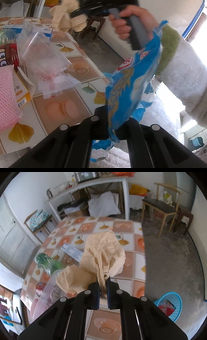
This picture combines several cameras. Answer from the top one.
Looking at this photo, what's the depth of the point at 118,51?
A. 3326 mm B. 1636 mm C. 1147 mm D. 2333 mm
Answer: B
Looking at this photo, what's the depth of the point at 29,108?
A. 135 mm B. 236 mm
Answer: A
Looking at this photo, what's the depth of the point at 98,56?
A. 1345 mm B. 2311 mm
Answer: A
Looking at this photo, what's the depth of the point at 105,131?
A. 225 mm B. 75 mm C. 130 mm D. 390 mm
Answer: B
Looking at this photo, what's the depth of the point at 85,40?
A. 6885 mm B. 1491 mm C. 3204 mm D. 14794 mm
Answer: B
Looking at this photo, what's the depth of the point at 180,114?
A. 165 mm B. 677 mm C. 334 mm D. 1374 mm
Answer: D
